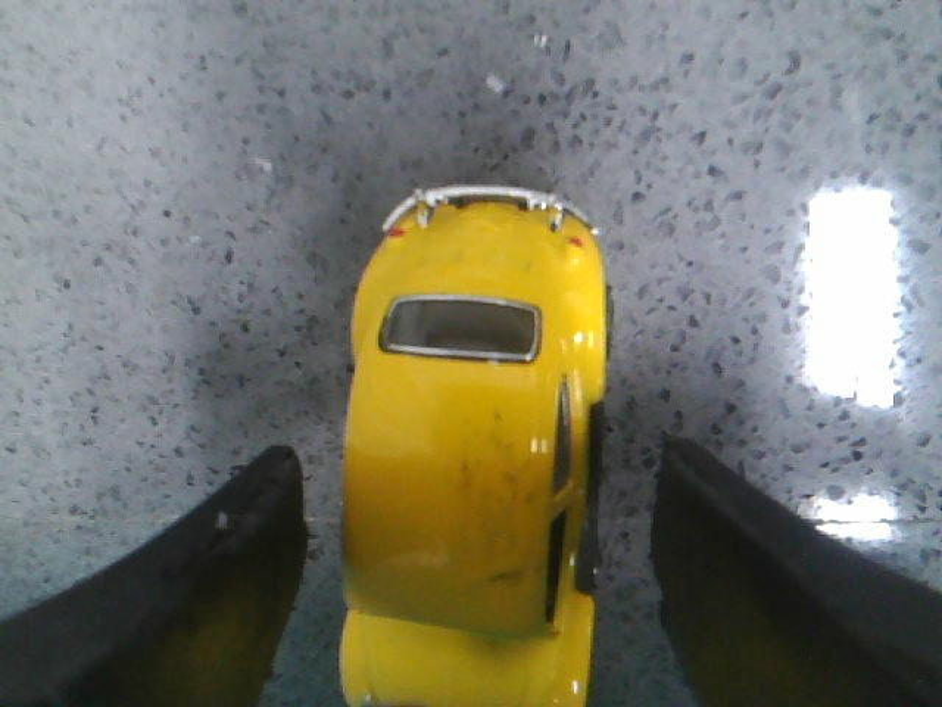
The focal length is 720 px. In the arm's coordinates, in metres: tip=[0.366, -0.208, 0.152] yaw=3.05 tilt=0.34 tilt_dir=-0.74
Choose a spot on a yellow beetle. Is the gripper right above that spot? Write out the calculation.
Yellow beetle: pixel (482, 308)
Spot straight below the gripper: (469, 530)
Offset right in the picture ≈ 0.002 m
Offset up in the picture ≈ 0.036 m
Picture right, in the arm's axes = (cos(yaw), sin(yaw)) = (cos(3.05), sin(3.05)) = (-0.996, 0.091)
Picture up, in the arm's axes = (-sin(yaw), cos(yaw)) = (-0.091, -0.996)
Move = offset right × picture right + offset up × picture up = 0.002 × (-0.996, 0.091) + 0.036 × (-0.091, -0.996) = (-0.005, -0.036) m
Target = tip + move = (0.366, -0.208) + (-0.005, -0.036) = (0.361, -0.244) m
Distance to move = √((-0.005)² + (-0.036)²) = 0.036 m
Lined up (within 0.02 m)? 0.036 ≥ 0.02, so no
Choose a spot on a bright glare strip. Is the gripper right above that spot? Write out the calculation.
Bright glare strip: pixel (851, 265)
Spot straight below the gripper: (469, 530)
Offset right in the picture ≈ 0.057 m
Offset up in the picture ≈ 0.043 m
Picture right, in the arm's axes = (cos(yaw), sin(yaw)) = (cos(3.05), sin(3.05)) = (-0.996, 0.091)
Picture up, in the arm's axes = (-sin(yaw), cos(yaw)) = (-0.091, -0.996)
Move = offset right × picture right + offset up × picture up = 0.057 × (-0.996, 0.091) + 0.043 × (-0.091, -0.996) = (-0.061, -0.038) m
Target = tip + move = (0.366, -0.208) + (-0.061, -0.038) = (0.305, -0.246) m
Distance to move = √((-0.061)² + (-0.038)²) = 0.072 m
Lined up (within 0.02 m)? 0.072 ≥ 0.02, so no
